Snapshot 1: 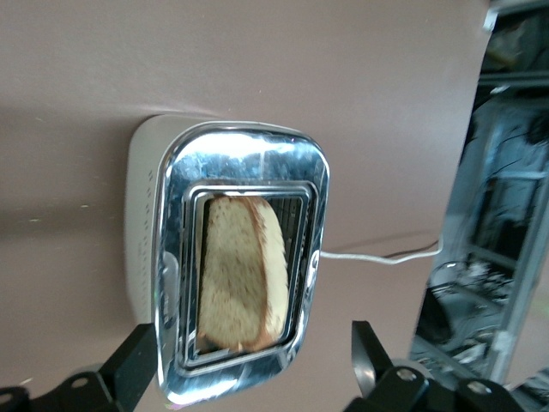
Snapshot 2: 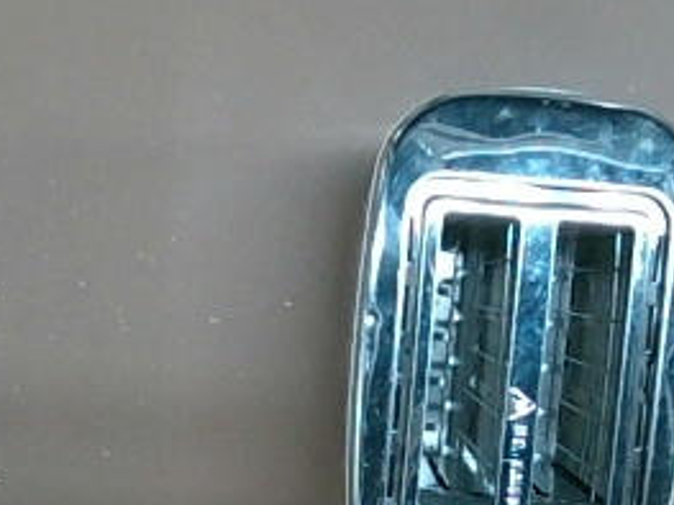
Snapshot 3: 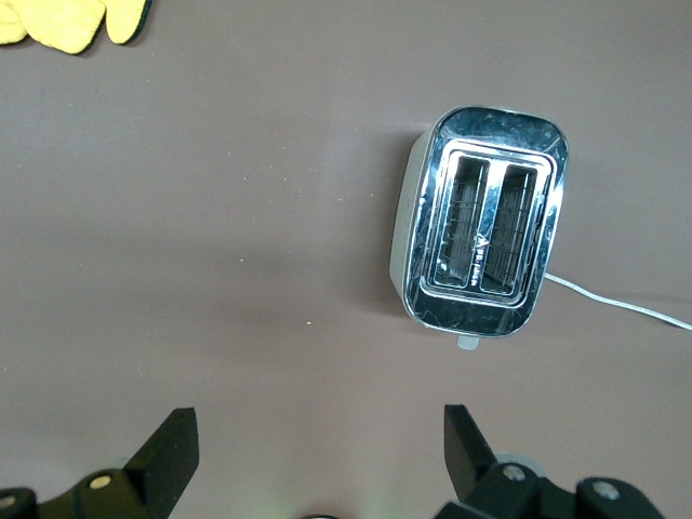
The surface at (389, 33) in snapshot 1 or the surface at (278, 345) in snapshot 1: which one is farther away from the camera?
The surface at (389, 33) in snapshot 1.
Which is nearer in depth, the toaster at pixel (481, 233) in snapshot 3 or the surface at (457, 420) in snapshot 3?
The surface at (457, 420) in snapshot 3.
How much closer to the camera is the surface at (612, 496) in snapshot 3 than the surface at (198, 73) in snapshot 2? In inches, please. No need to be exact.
21 in.
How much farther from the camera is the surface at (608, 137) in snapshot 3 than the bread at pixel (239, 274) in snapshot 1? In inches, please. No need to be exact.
14 in.
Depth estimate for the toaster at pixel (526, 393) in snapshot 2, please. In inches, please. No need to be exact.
18 in.
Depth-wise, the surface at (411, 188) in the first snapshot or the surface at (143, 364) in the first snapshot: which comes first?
The surface at (143, 364) in the first snapshot.
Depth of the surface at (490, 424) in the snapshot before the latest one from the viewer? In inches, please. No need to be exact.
19 in.
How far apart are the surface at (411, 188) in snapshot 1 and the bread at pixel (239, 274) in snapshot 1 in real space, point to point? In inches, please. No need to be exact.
20 in.
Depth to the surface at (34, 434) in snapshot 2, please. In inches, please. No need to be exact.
25 in.
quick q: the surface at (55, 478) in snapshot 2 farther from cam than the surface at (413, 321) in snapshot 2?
Yes.
